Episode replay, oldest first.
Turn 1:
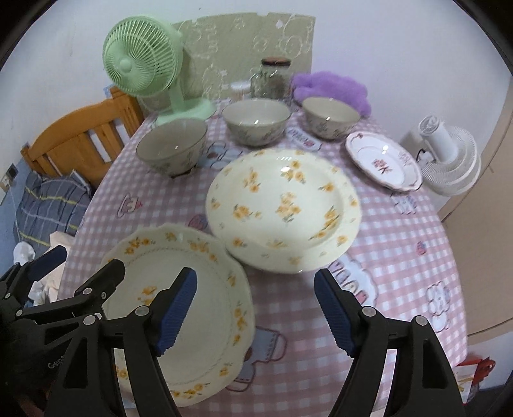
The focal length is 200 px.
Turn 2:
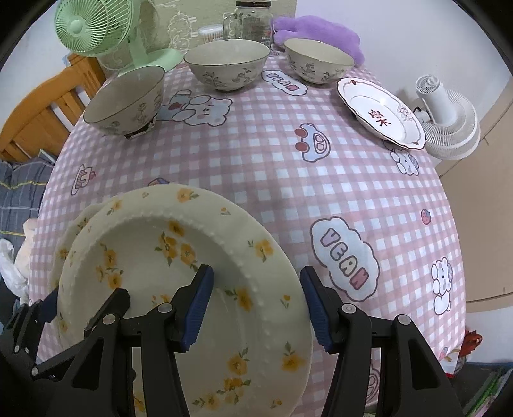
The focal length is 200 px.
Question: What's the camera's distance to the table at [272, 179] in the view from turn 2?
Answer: About 21.0 cm.

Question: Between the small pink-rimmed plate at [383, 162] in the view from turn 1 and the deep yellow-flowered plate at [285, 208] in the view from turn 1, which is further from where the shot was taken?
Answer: The small pink-rimmed plate.

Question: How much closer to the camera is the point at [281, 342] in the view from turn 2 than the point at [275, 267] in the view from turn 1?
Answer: 11.5 cm.

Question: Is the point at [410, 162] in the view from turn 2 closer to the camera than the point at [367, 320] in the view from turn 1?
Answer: No.

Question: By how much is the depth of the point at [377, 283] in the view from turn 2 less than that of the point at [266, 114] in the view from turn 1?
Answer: 18.9 cm.

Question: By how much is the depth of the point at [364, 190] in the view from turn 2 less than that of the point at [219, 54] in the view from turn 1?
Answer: 19.3 cm.

